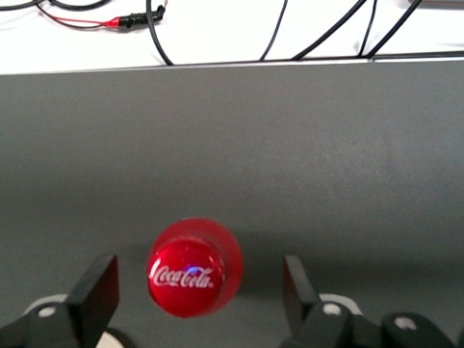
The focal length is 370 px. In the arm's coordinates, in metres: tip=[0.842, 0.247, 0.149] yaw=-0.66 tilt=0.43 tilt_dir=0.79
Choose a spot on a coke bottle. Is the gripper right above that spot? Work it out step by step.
Coke bottle: pixel (190, 272)
Where the gripper would land: (195, 268)
Offset right in the picture ≈ -0.002 m
Offset up in the picture ≈ -0.001 m
Picture right, in the arm's axes = (cos(yaw), sin(yaw)) = (cos(-0.66), sin(-0.66)) = (0.790, -0.613)
Picture up, in the arm's axes = (-sin(yaw), cos(yaw)) = (0.613, 0.790)
Move = offset right × picture right + offset up × picture up = -0.002 × (0.790, -0.613) + (-0.001) × (0.613, 0.790) = (-0.002, 0.000) m
New position = tip + move = (0.842, 0.247) + (-0.002, 0.000) = (0.840, 0.247) m
Distance to move = √((-0.002)² + 0.000²) = 0.002 m
Lined up (within 0.02 m)? 0.002 < 0.02, so yes
